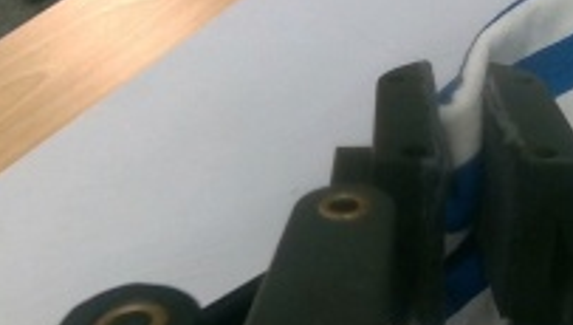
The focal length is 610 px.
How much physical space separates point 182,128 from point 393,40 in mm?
102

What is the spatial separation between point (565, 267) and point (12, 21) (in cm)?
149.0

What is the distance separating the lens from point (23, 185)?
0.283 meters

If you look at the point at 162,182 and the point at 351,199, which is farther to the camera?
the point at 162,182

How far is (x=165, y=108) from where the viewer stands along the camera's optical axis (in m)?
0.289

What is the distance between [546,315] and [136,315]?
5.5 cm

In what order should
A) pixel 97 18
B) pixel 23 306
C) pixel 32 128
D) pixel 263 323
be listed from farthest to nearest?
pixel 97 18
pixel 32 128
pixel 23 306
pixel 263 323

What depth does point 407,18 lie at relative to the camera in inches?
11.27

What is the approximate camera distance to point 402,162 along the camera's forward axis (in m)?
0.085

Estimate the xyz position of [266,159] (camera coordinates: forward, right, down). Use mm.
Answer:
(261, -7, -1)

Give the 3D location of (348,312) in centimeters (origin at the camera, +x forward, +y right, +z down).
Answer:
(6.2, 0.6, 1.5)

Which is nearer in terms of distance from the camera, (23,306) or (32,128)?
(23,306)

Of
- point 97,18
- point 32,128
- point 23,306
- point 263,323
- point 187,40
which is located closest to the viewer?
point 263,323

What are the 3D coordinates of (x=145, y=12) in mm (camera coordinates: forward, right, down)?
(358, -74, -82)

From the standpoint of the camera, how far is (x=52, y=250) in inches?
10.31

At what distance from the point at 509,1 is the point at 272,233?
155 mm

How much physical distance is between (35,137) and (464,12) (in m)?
0.216

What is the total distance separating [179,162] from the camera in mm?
271

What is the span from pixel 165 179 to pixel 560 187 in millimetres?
207

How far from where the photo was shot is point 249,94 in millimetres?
282

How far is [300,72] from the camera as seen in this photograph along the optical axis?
28.3 cm

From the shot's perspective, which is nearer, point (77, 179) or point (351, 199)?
point (351, 199)

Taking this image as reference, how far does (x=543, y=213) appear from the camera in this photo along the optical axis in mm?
81
